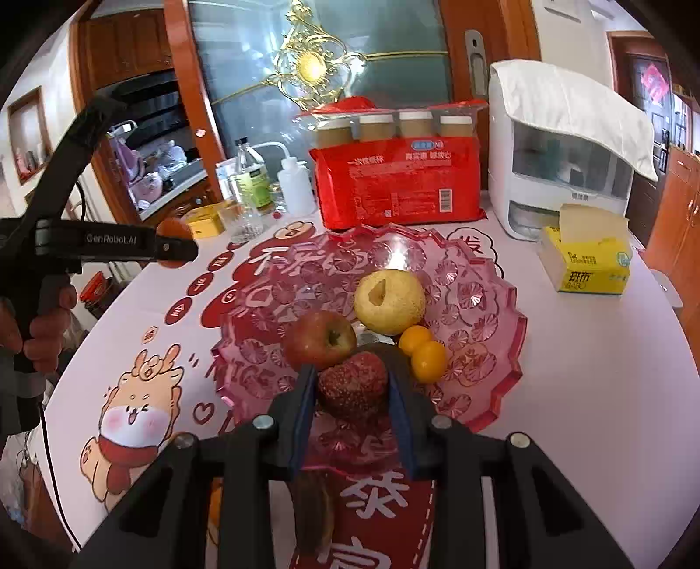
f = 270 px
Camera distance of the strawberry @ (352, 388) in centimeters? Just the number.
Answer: 10.2
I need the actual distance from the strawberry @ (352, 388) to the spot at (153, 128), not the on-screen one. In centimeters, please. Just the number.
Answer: 232.7
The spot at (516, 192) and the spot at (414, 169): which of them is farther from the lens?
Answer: spot at (414, 169)
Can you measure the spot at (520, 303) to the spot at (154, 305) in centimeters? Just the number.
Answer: 59.8
